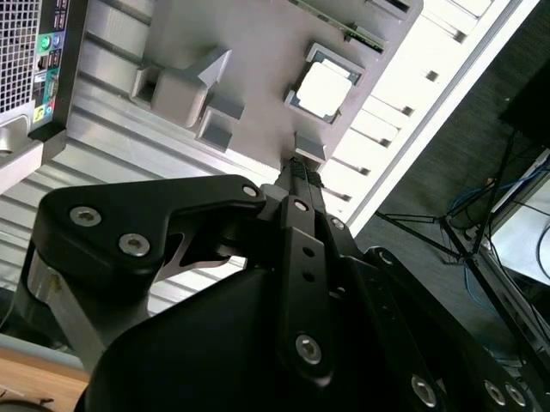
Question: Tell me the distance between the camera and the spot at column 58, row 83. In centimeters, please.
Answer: Depth: 33.1 cm.

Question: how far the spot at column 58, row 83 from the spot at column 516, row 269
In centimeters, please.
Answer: Around 162.3 cm.

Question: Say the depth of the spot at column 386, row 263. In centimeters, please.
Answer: Estimated at 11.6 cm.

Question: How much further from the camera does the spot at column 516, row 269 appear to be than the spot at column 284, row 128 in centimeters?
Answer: Depth difference is 100.0 cm.

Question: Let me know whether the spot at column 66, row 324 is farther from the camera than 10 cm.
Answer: no

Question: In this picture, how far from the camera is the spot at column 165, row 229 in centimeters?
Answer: Looks like 8.1 cm.

